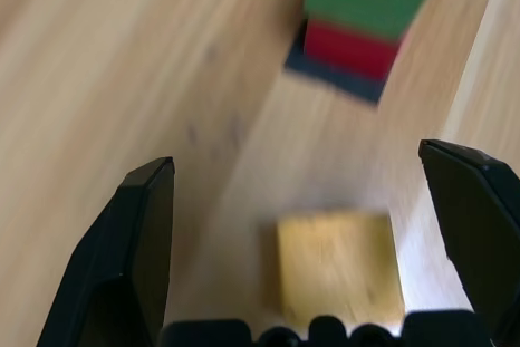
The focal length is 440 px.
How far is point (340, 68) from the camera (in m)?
0.215
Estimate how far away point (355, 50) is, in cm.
19.6
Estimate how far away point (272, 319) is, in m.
0.184
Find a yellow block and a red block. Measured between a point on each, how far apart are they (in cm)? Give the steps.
Yellow block: at (337, 256), depth ≈ 15.4 cm
Red block: at (369, 57), depth ≈ 19.6 cm
Offset across the image ≈ 8.1 cm
Depth offset = 19.6 - 15.4 = 4.2 cm
Total distance = √(offset across the image² + depth offset²) = √(8.1² + 4.2²) = 9.1 cm
